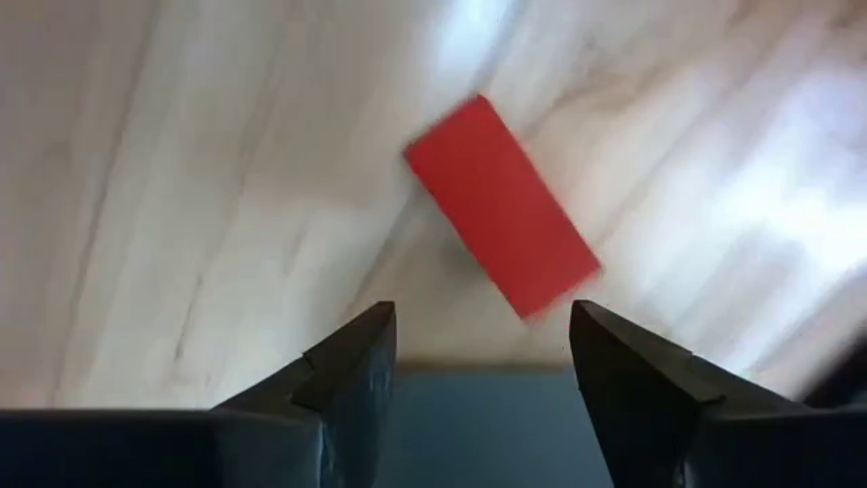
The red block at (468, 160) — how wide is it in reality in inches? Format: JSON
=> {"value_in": 1.2}
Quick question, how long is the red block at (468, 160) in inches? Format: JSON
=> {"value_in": 2.7}
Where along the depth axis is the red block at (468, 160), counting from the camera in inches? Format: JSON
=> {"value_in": 5.1}
